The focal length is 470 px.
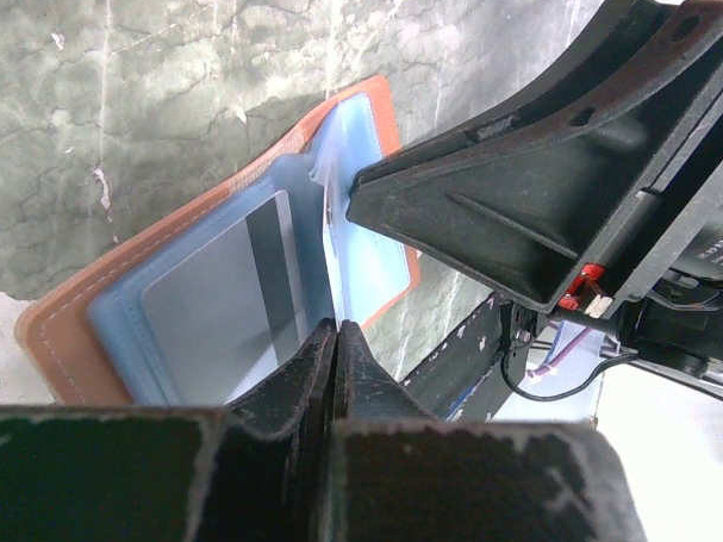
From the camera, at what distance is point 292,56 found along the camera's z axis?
0.157 meters

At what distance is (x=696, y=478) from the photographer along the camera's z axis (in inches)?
35.18

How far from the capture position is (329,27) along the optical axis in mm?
166

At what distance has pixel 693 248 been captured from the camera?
16.1 cm

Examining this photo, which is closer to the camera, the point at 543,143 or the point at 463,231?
the point at 543,143

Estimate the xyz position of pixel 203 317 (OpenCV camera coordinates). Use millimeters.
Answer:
(-50, 15, 146)

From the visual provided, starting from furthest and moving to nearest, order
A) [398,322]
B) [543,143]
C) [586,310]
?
[398,322], [586,310], [543,143]

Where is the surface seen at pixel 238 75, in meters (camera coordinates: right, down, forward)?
(-0.038, -0.060, 0.144)

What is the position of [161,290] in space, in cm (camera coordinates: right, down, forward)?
(-5.8, 0.6, 13.5)

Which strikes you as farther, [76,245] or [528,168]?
[528,168]

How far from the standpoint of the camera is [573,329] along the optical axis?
476 mm

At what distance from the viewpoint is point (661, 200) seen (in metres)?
0.148

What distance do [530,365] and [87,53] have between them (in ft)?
1.395

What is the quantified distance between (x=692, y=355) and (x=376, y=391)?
33.0 centimetres

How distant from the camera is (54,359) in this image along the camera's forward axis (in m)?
0.123

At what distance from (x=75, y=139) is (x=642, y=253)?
170 mm

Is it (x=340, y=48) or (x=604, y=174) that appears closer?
(x=604, y=174)

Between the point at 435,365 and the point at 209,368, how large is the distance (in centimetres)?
17.7

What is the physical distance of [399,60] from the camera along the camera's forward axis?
0.648 ft

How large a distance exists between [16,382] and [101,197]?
0.172ft

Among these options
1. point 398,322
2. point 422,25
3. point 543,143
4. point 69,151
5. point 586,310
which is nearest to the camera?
point 69,151

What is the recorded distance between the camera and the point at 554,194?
0.157m

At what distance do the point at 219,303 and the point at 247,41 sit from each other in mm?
82
